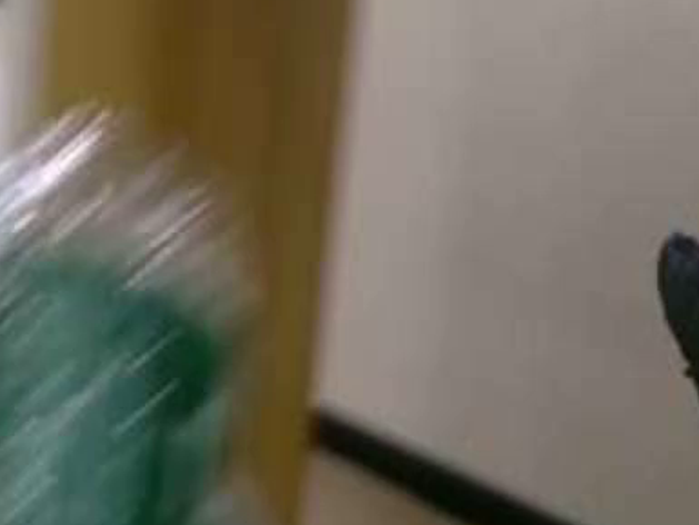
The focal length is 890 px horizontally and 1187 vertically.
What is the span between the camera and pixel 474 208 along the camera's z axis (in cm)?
112.3

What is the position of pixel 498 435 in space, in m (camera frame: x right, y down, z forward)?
(0.183, 0.164, 1.143)

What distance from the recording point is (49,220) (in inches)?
6.44

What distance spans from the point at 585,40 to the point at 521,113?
0.093m

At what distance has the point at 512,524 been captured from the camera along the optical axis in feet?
3.747

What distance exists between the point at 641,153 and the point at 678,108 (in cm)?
5.2

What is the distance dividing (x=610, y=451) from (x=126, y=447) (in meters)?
0.995

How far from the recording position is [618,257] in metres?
1.053

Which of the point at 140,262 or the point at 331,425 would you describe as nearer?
the point at 140,262

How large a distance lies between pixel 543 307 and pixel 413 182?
0.660 ft

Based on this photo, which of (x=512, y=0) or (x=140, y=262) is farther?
(x=512, y=0)

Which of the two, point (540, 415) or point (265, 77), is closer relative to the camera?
point (265, 77)

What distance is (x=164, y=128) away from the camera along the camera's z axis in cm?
63.4

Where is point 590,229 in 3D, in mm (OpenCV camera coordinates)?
(275, -28, 1064)

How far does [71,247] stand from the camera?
0.162 m

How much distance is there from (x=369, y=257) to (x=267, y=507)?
0.389 meters

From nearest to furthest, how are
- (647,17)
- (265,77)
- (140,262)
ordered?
(140,262), (265,77), (647,17)

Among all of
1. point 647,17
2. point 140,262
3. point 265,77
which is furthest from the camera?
point 647,17

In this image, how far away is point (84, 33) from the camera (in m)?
0.550

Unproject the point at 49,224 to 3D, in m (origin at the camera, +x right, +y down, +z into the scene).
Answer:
(-0.058, -0.006, 0.163)

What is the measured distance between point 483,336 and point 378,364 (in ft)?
0.500

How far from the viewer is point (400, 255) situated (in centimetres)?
117.6

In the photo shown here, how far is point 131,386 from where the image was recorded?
16.0 cm
